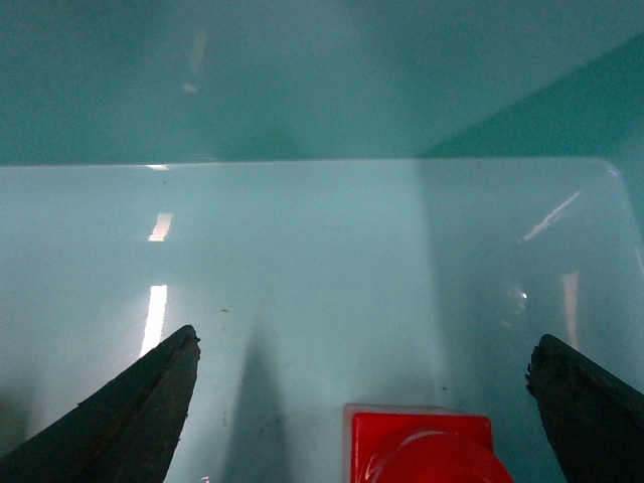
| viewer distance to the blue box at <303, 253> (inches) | 5.4 |
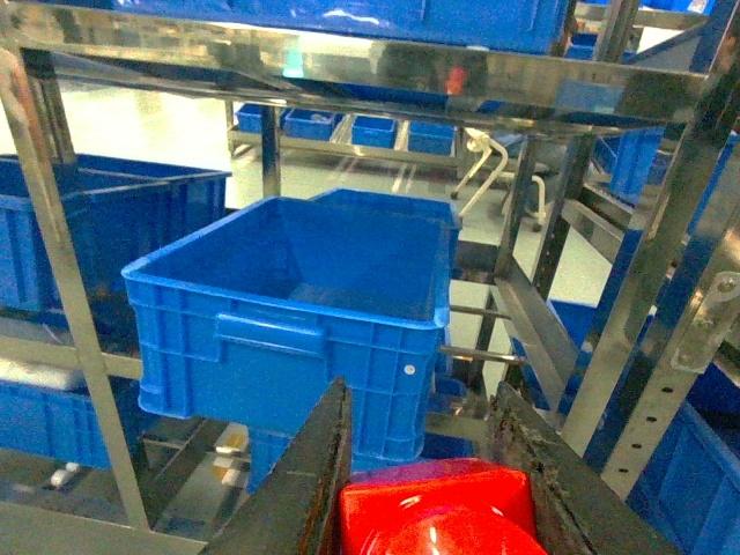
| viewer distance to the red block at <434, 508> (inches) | 2.7 |
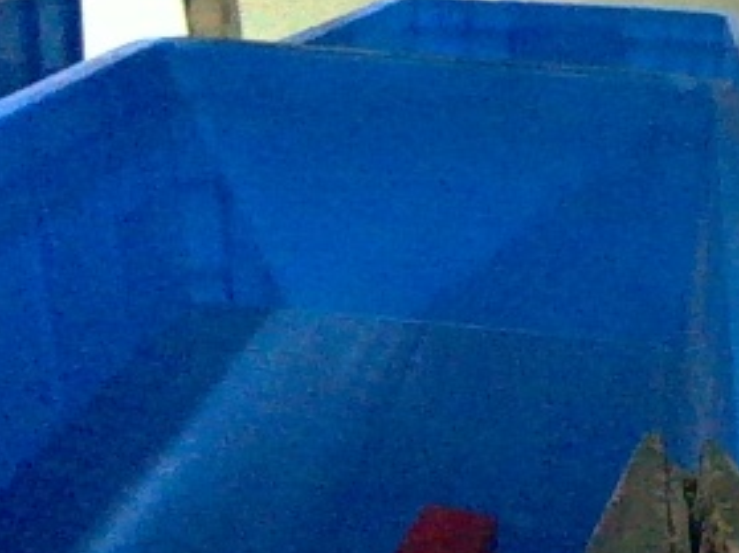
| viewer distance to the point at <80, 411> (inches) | 22.2 |
